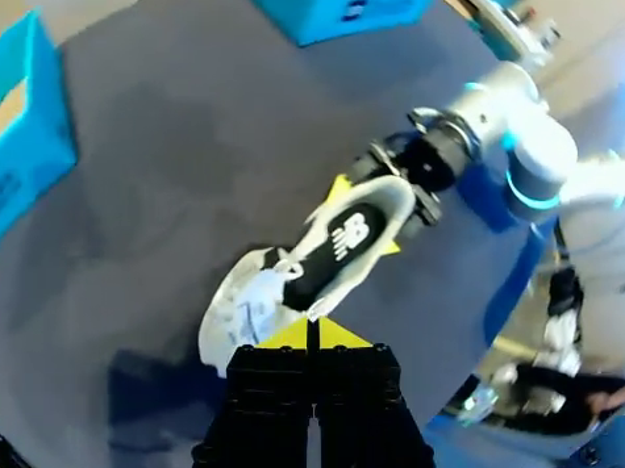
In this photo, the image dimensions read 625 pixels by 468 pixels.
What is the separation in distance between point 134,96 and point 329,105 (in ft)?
1.02

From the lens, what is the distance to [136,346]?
0.28m

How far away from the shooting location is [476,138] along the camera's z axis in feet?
0.96

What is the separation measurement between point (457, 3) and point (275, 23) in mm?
1563

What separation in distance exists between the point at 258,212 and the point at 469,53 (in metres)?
0.72

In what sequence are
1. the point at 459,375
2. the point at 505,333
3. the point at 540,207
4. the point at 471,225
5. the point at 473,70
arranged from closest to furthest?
the point at 540,207 < the point at 459,375 < the point at 471,225 < the point at 473,70 < the point at 505,333

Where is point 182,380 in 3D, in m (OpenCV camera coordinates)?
(-0.161, 0.187, 0.287)

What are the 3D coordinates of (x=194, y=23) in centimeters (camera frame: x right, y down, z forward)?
(-22.0, -38.0, 36.5)

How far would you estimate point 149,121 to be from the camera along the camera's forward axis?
1.064ft

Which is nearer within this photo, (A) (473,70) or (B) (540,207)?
(B) (540,207)

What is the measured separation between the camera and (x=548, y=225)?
51.7 cm

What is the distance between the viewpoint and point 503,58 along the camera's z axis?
1149 millimetres

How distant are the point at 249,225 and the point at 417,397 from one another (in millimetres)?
361

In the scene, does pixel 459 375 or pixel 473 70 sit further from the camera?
pixel 473 70

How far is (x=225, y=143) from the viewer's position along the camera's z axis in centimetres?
35.0

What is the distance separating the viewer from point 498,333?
41.7 cm

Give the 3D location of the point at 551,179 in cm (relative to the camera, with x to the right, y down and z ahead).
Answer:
(31.6, -6.4, 26.1)

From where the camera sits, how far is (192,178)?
13.06 inches

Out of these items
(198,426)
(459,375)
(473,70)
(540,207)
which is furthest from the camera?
(473,70)

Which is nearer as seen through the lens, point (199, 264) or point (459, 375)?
point (199, 264)

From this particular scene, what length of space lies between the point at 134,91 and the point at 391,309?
504 millimetres

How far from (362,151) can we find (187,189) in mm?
257

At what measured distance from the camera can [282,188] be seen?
0.36m
